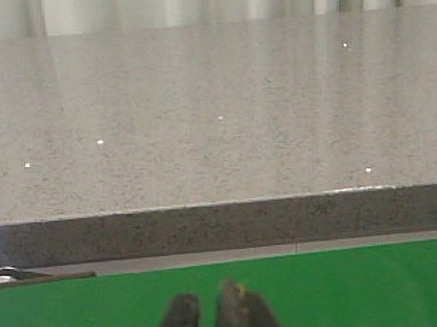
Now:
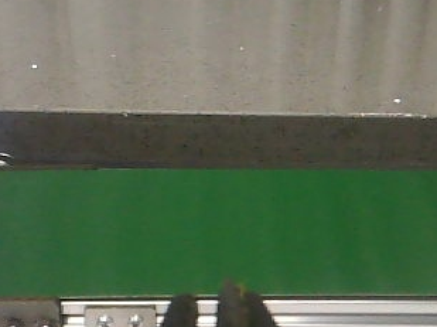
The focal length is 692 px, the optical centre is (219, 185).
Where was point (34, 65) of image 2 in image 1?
[27, 164]
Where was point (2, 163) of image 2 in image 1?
[8, 278]
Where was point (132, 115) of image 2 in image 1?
[123, 215]
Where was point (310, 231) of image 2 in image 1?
out of view
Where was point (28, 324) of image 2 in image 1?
out of view
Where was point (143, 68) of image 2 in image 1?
[130, 155]
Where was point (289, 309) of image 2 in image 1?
out of view
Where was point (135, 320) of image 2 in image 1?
out of view
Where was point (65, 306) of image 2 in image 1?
out of view
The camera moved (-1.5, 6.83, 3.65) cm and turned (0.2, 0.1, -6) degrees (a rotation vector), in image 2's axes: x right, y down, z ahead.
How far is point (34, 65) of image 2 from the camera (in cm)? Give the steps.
In image 1: (27, 164)
Lens distortion: small
Corrected for the turn = (27, 164) rotated by (-0.2, -0.1, 6) degrees = (29, 146)
Shift in y = 146 - 65 = 81 px
Pixels from centre = 146 - 185 = -39 px
Depth = (focal length * move down - pixels from centre * move ahead) / shift = (692 * 6.83 - (-39) * 3.65) / 81 = (4726.36 - (-142.35)) / 81 = 4868.71 / 81 = 60.1 cm
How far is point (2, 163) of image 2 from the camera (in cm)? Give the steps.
In image 1: (8, 278)
Lens distortion: small
Corrected for the turn = (8, 278) rotated by (-0.2, -0.1, 6) degrees = (-2, 258)
Shift in y = 258 - 163 = 95 px
Pixels from centre = 258 - 185 = 73 px
Depth = (focal length * move down - pixels from centre * move ahead) / shift = (692 * 6.83 - 73 * 3.65) / 95 = (4726.36 - 266.45) / 95 = 4459.91 / 95 = 46.9 cm
